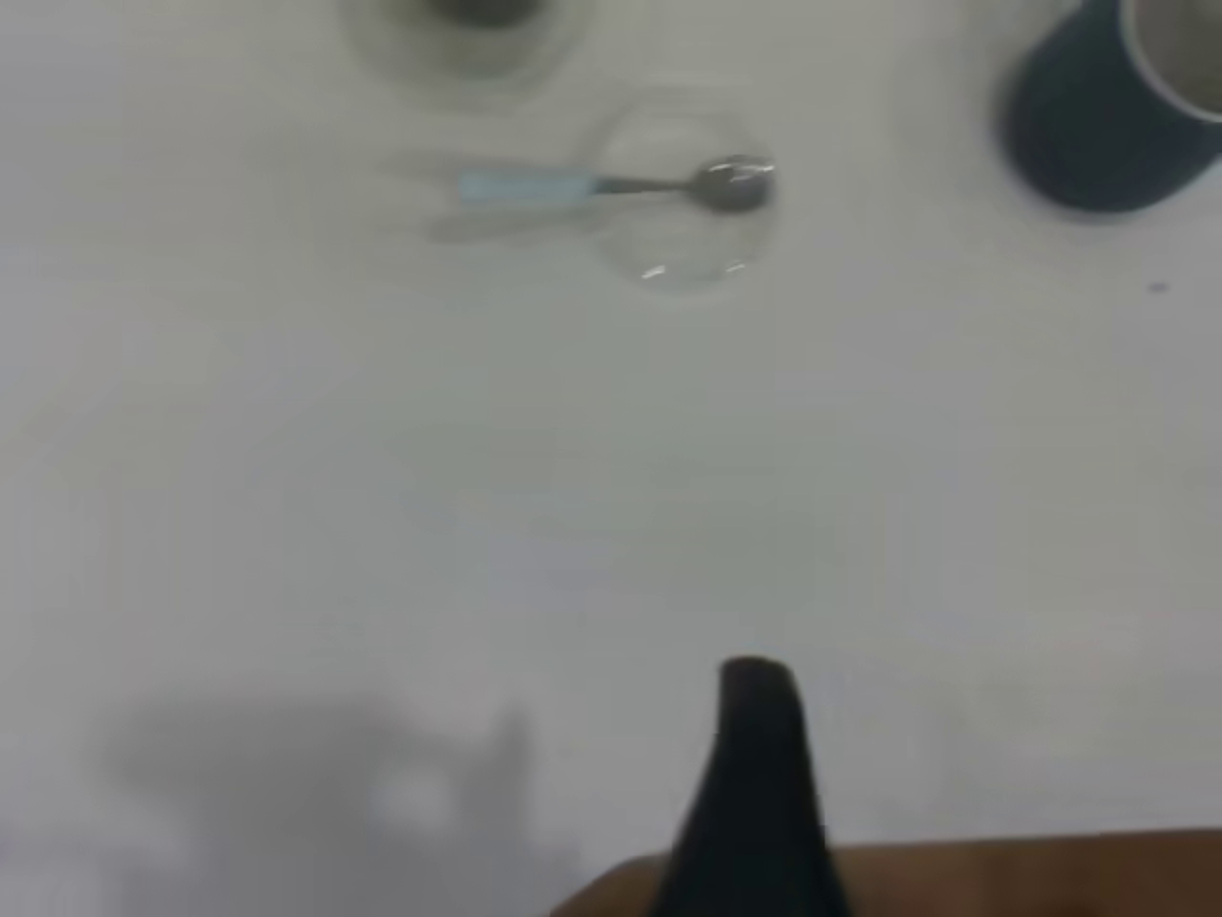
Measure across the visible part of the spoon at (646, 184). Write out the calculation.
Physical size ≈ 13.6 cm
Edges: (459, 184), (774, 184)
Apparent size = 774 - 459 = 315 px
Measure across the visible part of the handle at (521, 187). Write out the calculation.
Physical size ≈ 5.8 cm
Edges: (459, 187), (596, 187)
Apparent size = 596 - 459 = 137 px
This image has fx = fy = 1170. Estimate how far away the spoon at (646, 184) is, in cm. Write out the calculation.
Distance from the camera = focal length · physical size / apparent size = 1170 · 13.6 / 315 = 50.5 cm
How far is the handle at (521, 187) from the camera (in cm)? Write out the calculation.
Distance from the camera = focal length · physical size / apparent size = 1170 · 5.8 / 137 = 49.5 cm
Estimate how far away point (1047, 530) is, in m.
0.508
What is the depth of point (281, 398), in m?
0.448
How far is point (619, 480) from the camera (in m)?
0.470
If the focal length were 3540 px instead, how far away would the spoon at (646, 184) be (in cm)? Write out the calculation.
Distance from the camera = focal length · physical size / apparent size = 3540 · 13.6 / 315 = 152.8 cm
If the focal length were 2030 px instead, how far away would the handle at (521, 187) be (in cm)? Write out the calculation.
Distance from the camera = focal length · physical size / apparent size = 2030 · 5.8 / 137 = 85.9 cm
